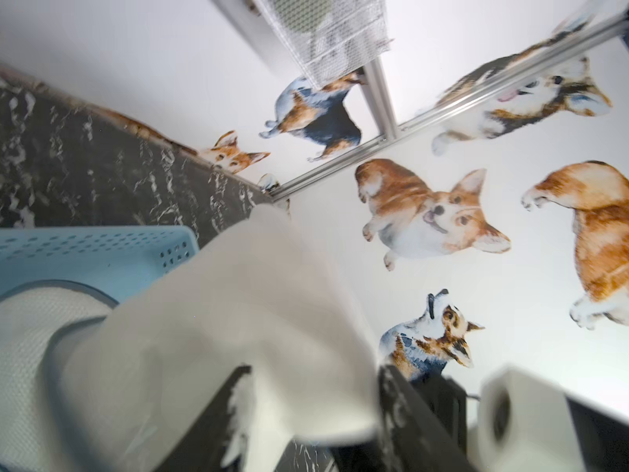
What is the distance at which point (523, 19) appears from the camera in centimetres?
51.6

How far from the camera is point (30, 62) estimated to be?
0.35 m

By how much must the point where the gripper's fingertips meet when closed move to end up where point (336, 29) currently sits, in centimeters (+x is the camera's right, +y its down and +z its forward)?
(2.5, -28.7, 22.3)

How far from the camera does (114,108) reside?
0.45 m

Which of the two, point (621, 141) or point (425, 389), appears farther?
point (621, 141)

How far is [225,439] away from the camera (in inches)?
2.85

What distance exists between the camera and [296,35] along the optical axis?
0.955 ft

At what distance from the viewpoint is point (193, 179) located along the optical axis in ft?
1.85

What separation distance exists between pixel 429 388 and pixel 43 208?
453 mm

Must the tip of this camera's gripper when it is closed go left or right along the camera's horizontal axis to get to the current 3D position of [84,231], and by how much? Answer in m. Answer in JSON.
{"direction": "left", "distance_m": 0.245}

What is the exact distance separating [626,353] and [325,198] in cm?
74.3

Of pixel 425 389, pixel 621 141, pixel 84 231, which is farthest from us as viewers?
pixel 621 141

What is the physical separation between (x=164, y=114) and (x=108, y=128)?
9.8cm

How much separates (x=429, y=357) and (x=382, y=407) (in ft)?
2.23

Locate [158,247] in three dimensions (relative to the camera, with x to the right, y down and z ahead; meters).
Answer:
(-0.244, 0.017, 0.415)

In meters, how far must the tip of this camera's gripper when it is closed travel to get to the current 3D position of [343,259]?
0.70

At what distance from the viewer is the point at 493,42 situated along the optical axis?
549 mm

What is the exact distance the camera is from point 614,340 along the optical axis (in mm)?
529

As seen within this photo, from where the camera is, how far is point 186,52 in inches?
15.79

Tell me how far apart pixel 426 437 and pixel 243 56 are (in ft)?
1.68

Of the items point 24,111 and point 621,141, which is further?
point 621,141

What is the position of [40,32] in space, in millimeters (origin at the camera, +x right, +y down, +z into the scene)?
(-341, -237, 327)

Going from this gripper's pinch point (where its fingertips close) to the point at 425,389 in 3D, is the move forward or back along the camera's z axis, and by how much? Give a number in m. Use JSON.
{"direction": "forward", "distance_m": 0.103}

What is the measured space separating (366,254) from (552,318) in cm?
43.4

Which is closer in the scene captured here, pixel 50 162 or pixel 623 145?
pixel 50 162

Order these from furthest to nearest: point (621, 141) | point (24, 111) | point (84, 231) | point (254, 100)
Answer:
point (621, 141) > point (254, 100) > point (24, 111) > point (84, 231)

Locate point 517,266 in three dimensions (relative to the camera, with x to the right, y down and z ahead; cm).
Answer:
(47.4, 6.5, 60.9)
